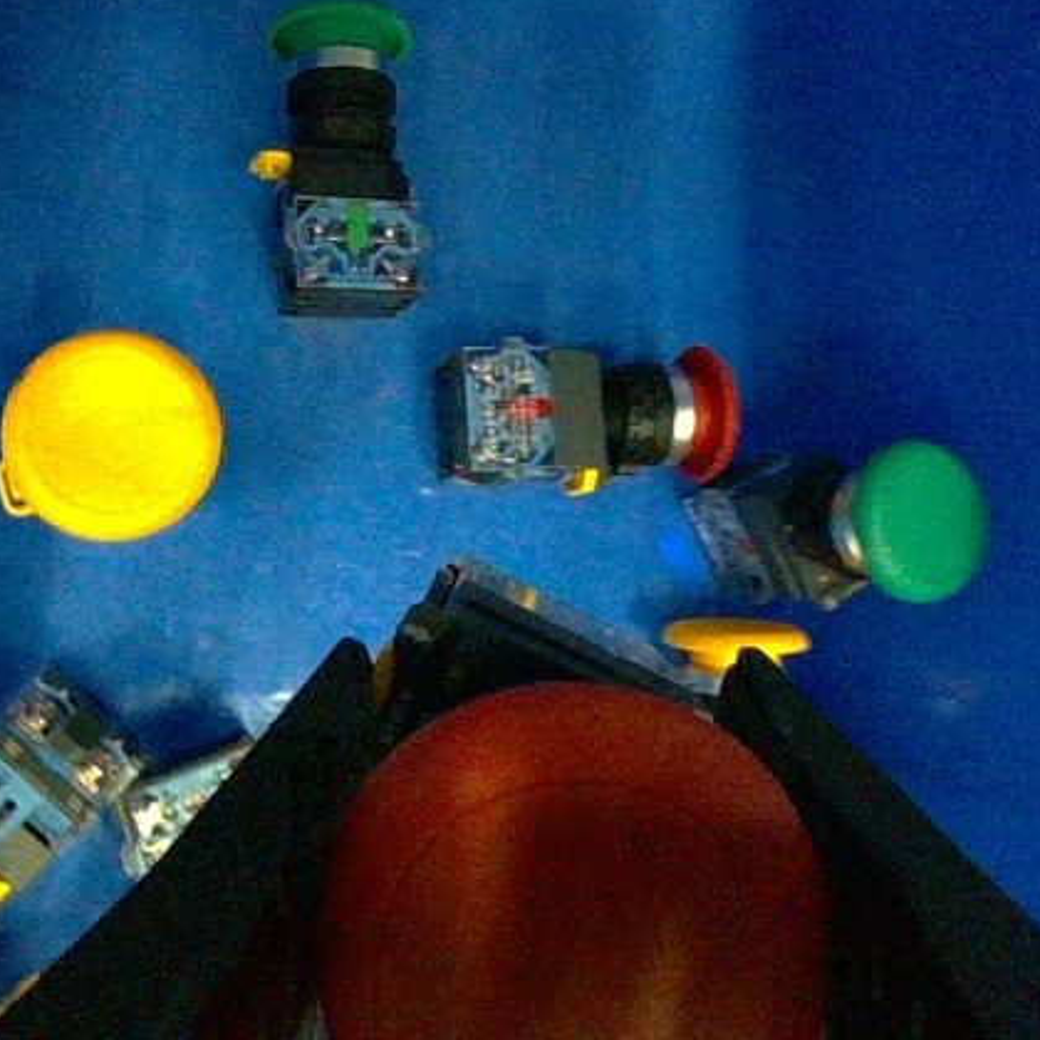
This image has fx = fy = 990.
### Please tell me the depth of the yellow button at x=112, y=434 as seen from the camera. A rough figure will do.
approximately 17cm

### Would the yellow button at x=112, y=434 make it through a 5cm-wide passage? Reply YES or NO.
YES

